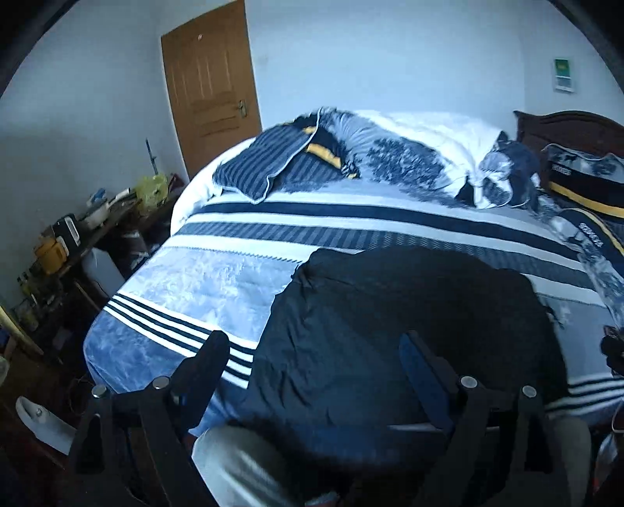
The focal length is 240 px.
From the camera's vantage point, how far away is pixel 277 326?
0.344 meters

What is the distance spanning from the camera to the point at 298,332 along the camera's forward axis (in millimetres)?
327

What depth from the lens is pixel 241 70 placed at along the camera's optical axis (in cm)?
148.7

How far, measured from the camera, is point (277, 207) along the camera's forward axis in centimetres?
82.8

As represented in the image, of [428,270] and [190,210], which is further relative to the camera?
[190,210]

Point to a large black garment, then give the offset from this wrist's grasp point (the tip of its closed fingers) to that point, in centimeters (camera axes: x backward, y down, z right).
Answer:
[410, 324], offset (-15.5, 4.1, 12.7)

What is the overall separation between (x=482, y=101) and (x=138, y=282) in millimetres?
2448

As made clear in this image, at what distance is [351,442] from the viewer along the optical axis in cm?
23.8

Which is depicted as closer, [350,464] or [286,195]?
[350,464]

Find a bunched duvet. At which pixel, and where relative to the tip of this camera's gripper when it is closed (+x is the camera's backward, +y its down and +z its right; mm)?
(410, 156), offset (-693, -472, 389)

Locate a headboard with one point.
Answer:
[566,129]

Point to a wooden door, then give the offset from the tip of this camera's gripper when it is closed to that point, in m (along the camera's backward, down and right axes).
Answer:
[211, 86], offset (-1.479, -1.717, -0.946)

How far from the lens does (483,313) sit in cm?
27.6

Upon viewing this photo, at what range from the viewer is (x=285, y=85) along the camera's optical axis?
156.0 cm

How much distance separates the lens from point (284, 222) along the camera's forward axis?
2.411 feet

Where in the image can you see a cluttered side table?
(78, 234)

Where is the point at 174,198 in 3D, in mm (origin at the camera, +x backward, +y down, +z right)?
(-1508, -502, -1026)

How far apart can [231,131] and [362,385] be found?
7.691 feet

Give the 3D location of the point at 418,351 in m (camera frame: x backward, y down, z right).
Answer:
(-0.099, 0.040, 0.050)

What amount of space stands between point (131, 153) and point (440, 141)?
2360mm

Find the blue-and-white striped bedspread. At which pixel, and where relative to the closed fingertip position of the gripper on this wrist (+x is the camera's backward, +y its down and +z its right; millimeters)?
(203, 285), offset (-404, 11, -263)

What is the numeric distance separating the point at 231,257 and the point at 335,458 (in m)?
0.524

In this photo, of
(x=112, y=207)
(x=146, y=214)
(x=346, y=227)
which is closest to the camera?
(x=346, y=227)
